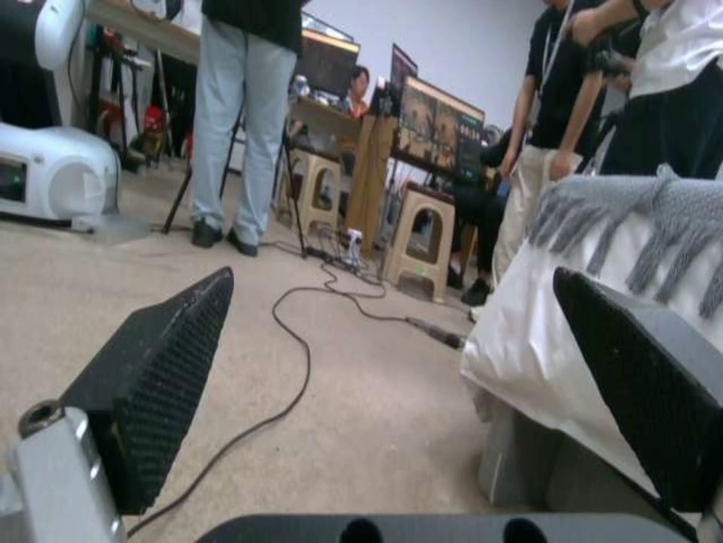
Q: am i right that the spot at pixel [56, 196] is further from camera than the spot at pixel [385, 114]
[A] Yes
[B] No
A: B
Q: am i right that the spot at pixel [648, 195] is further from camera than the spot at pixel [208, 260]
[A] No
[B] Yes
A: A
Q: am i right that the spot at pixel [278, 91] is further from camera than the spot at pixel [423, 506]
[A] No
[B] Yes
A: B
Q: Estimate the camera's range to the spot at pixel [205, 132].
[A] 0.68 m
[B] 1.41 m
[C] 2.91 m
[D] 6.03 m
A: B
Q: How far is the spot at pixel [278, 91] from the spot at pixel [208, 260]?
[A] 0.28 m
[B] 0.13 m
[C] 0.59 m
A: C
